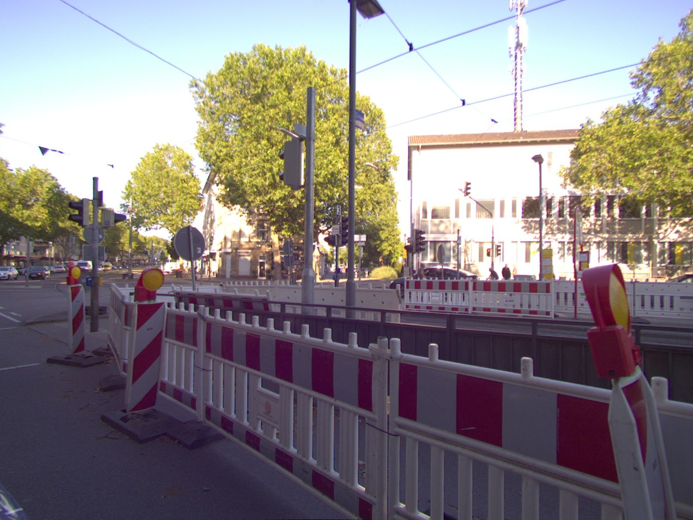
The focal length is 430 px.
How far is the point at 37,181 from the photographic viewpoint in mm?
62672

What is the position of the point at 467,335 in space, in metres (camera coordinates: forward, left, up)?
(9.78, -2.68, -1.63)

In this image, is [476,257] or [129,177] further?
[129,177]

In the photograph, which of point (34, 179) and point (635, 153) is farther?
point (34, 179)

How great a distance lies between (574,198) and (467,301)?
2837cm

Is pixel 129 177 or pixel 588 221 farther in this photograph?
pixel 129 177

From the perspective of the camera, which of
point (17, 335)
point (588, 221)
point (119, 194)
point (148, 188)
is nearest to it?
point (17, 335)

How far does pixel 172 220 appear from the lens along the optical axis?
57.6 m

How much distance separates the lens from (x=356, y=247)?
5008mm

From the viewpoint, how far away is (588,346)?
28.5 ft

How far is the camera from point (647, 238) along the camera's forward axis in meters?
36.4

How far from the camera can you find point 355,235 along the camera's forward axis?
4.96 m

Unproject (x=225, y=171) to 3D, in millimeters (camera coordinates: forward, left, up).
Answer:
(37611, 10697, 7592)

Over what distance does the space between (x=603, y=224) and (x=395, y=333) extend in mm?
33735

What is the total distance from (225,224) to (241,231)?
7.80ft

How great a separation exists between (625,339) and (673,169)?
815 inches

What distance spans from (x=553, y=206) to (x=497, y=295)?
89.9 feet

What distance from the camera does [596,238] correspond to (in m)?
37.0

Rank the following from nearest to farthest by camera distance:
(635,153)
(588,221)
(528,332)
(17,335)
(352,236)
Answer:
1. (352,236)
2. (17,335)
3. (528,332)
4. (635,153)
5. (588,221)

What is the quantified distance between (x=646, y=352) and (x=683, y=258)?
35878mm

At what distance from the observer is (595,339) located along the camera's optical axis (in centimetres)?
952

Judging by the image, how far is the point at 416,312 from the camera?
4178 millimetres

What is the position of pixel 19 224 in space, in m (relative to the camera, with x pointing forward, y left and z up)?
(60.34, 47.68, 5.02)
